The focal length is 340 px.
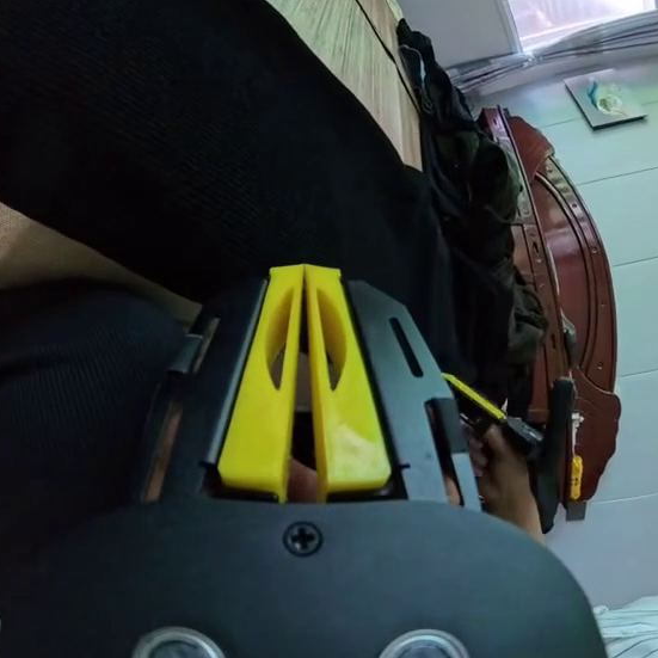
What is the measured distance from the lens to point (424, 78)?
36.33 inches

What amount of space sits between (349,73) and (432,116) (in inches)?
24.80

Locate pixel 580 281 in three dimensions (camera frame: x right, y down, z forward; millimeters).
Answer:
(1469, -222, 1651)

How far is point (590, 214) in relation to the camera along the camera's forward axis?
1714mm

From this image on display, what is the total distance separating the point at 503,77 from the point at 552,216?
1.52m

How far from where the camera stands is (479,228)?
0.88m

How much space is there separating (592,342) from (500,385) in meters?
1.09

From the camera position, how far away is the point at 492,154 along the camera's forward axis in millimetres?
878

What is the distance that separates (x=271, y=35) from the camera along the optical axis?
213 millimetres

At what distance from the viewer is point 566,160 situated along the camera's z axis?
194.5 cm

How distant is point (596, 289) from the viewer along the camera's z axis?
1.59 meters

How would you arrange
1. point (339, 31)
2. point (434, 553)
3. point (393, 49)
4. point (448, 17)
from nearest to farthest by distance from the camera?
point (434, 553), point (339, 31), point (393, 49), point (448, 17)

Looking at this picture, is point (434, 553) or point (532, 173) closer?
point (434, 553)

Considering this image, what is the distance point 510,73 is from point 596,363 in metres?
2.48

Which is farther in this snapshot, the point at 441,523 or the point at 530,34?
the point at 530,34

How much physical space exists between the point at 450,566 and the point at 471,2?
3.18m

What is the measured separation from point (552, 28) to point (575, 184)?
154.8 centimetres

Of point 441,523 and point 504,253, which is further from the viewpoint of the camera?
point 504,253

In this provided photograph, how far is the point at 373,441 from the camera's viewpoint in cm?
7.5

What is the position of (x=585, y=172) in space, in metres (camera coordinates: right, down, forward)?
(1.862, -1.020, 1.841)

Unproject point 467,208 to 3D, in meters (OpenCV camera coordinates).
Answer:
(0.421, -0.348, 0.924)

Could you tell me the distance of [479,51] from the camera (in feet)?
6.86

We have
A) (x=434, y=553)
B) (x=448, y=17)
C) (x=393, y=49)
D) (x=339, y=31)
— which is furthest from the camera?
(x=448, y=17)
